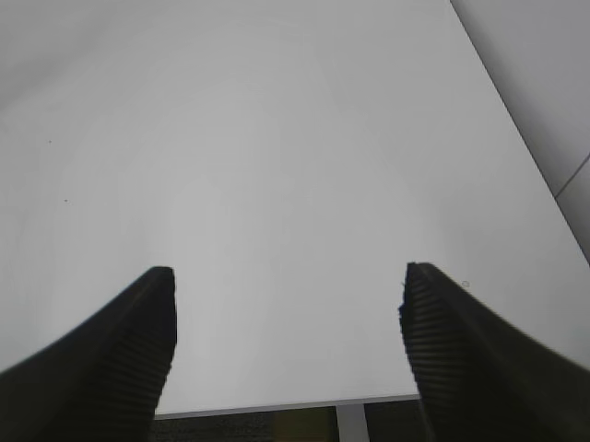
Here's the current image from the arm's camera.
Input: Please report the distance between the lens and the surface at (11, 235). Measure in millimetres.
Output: It's roughly 419 millimetres from the lens.
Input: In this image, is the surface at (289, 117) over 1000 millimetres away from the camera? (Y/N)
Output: N
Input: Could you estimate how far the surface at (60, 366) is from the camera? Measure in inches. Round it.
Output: I'd estimate 3 inches.
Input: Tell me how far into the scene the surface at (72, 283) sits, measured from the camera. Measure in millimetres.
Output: It's roughly 389 millimetres from the lens.
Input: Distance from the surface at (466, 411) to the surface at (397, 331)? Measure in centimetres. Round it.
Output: Approximately 28 centimetres.
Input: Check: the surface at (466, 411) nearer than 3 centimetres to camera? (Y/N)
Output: N
